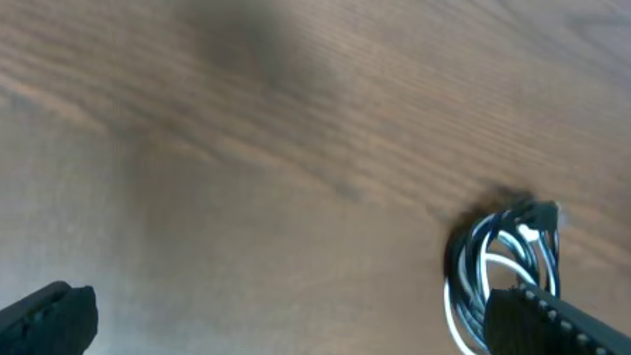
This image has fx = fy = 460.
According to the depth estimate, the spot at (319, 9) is 36.6 cm from the camera.
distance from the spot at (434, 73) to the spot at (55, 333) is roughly 36.7 cm
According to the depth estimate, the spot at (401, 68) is 38.6 cm from the camera.
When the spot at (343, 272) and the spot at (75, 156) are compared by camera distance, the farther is the spot at (343, 272).
